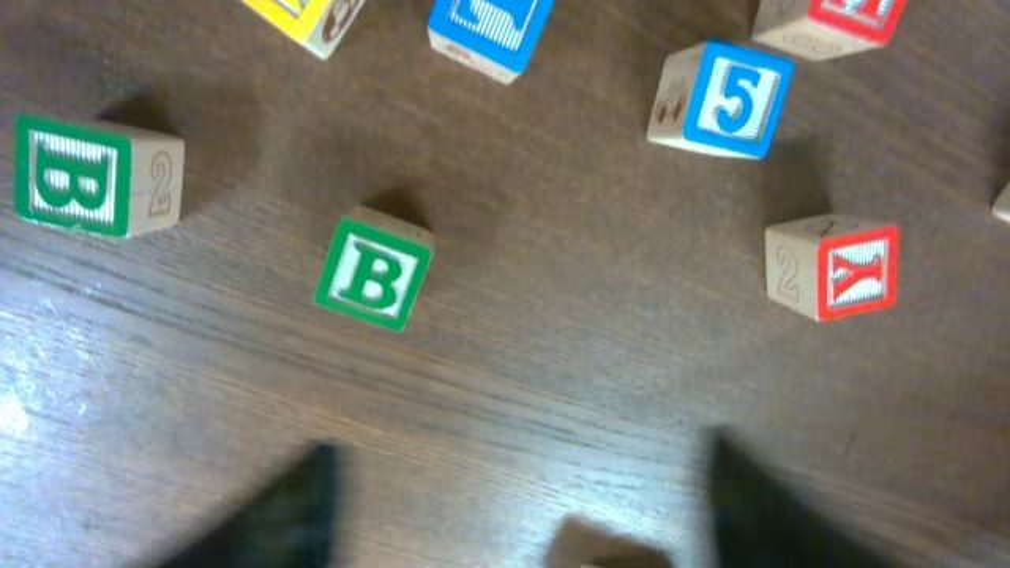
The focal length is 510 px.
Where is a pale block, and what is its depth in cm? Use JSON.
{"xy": [829, 251], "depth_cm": 17.5}
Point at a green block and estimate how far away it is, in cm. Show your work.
Location: (381, 250)
Edges: (330, 252), (421, 284)
Size in the image = sqrt((421 - 330)^2 + (284 - 252)^2) = 96 px
Actual size: about 2.9 cm
Distance = focal length * actual size / size in the image = 510 * 2.9 / 96 = 15.4 cm
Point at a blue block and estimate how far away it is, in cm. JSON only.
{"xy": [496, 26], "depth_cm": 14.5}
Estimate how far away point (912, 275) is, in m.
0.21
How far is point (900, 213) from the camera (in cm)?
20.7
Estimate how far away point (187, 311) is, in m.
0.19
